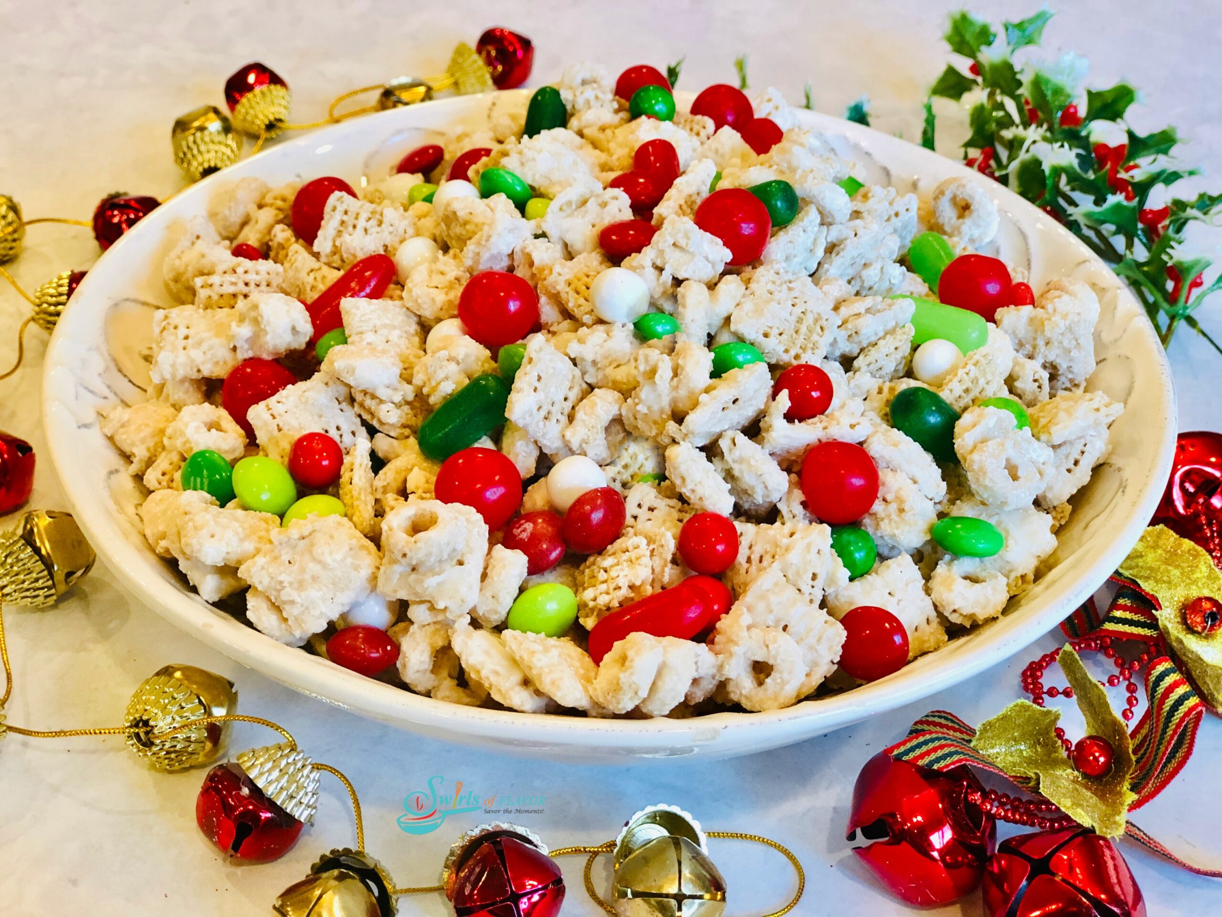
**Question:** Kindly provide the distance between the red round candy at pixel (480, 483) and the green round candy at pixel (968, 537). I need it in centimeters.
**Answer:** I get 9.4 centimeters.

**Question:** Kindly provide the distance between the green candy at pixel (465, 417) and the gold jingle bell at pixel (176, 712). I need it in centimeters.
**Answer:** I get 8.0 centimeters.

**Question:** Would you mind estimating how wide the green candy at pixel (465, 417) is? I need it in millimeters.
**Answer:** I'd estimate 10 millimeters.

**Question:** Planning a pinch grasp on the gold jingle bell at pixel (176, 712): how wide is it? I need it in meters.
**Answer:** 0.023 meters, roughly.

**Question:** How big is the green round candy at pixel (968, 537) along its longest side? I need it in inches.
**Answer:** Probably 0.5 inches.

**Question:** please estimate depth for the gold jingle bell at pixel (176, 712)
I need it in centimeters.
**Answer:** The gold jingle bell at pixel (176, 712) sits about 31.0 centimeters away.

